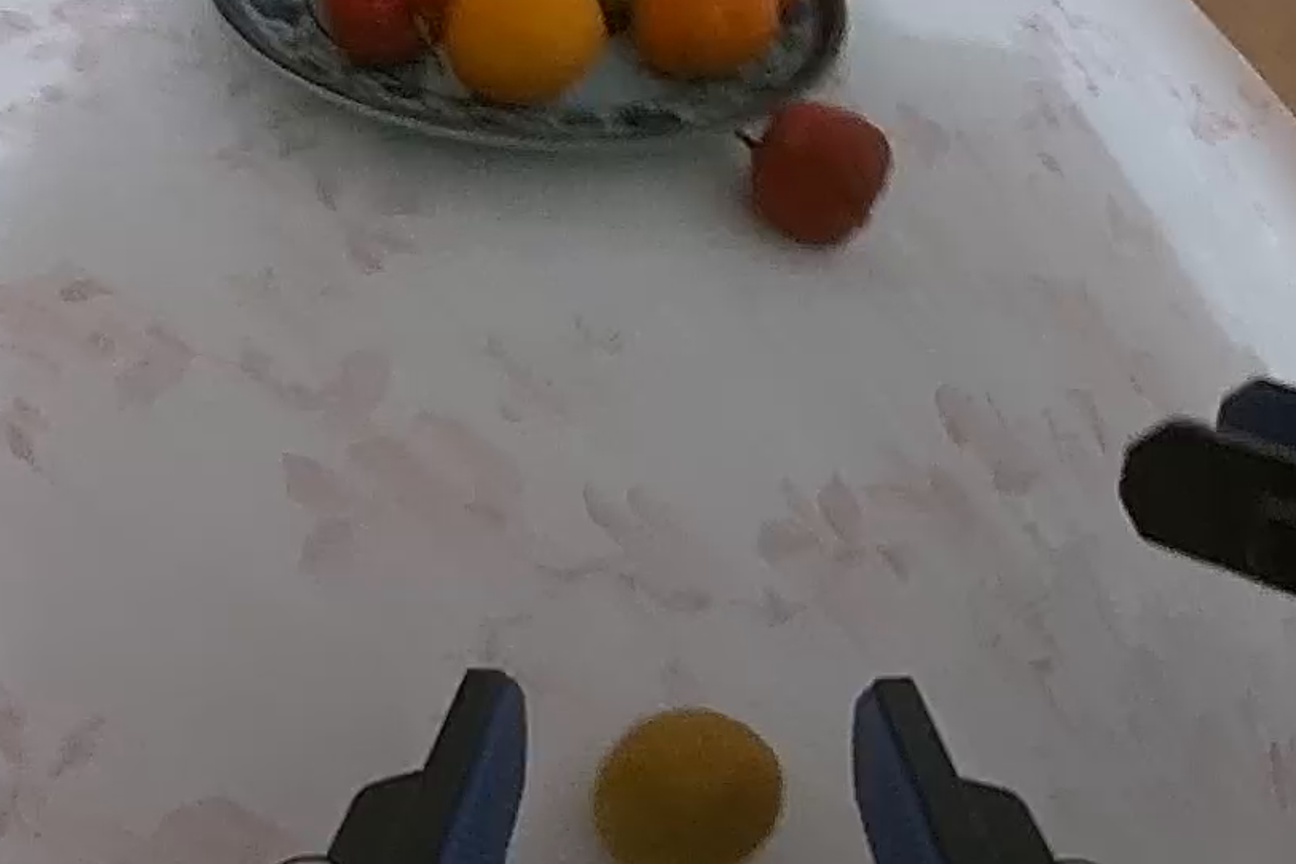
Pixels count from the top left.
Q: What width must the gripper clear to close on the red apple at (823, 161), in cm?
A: 2.9 cm
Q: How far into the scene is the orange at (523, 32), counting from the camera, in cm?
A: 19.6 cm
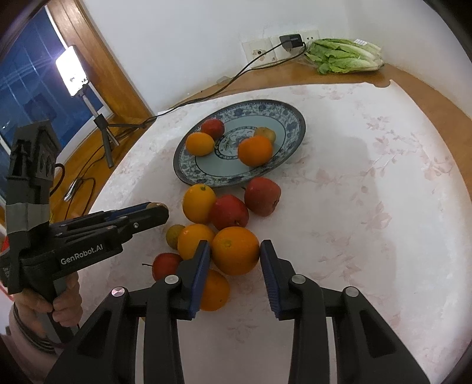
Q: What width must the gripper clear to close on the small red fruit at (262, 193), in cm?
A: 2.9 cm
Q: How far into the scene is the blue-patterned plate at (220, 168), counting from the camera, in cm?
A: 21.1 cm
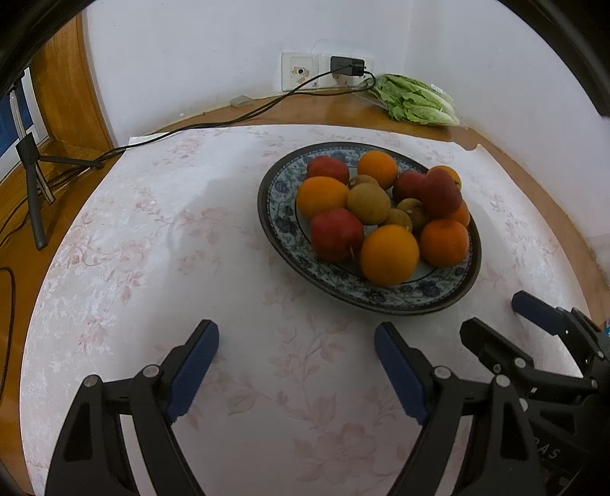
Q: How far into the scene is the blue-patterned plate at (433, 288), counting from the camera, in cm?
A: 12.7 cm
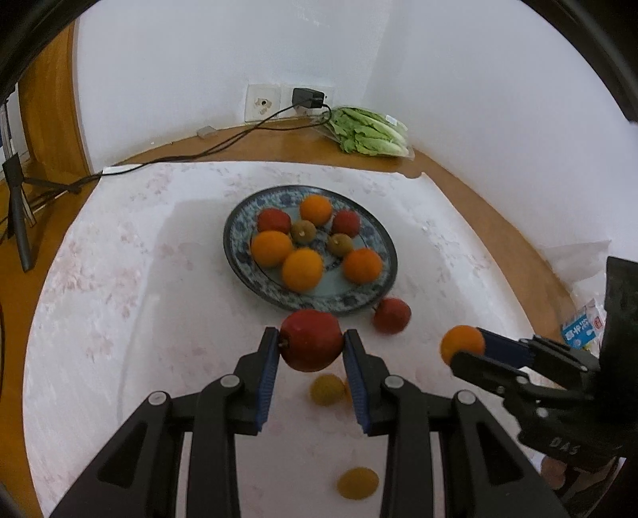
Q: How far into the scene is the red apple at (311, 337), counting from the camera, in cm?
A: 10.6 cm
